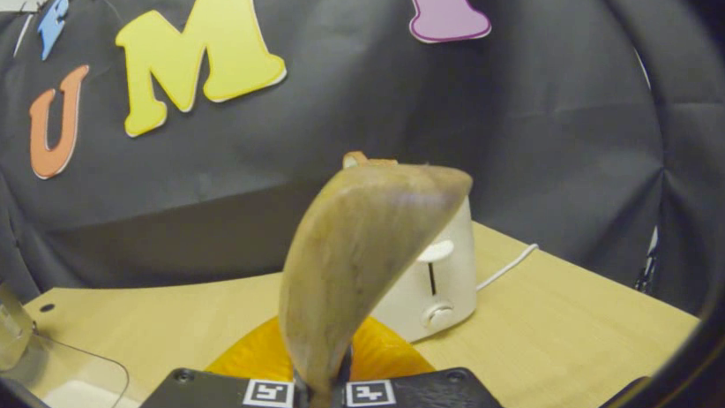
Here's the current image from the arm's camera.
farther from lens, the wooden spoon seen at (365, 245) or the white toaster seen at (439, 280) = The white toaster.
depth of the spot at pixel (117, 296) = 42.1 centimeters.
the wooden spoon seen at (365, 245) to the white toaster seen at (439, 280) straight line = 20.9 centimeters.
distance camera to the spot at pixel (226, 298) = 42.2 centimeters.
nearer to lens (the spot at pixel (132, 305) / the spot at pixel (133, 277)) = The spot at pixel (132, 305).
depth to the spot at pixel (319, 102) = 41.3 centimeters.
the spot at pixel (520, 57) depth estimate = 40.5 centimeters.
